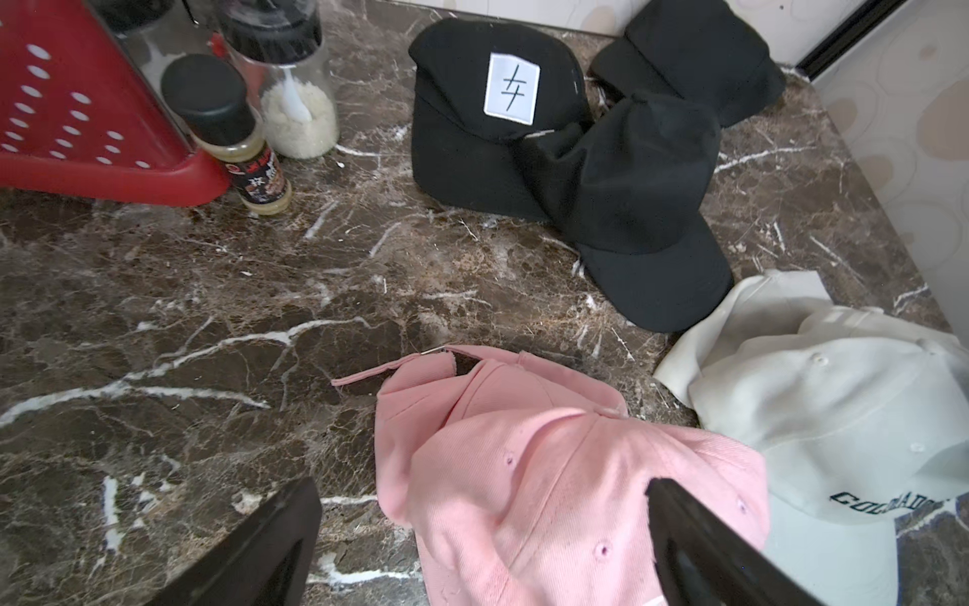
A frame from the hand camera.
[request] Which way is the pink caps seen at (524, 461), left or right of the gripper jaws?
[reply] right
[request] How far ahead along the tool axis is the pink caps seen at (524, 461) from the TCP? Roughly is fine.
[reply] 2 in
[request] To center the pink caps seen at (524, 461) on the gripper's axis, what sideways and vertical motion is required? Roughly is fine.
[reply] right 1 in, down 2 in
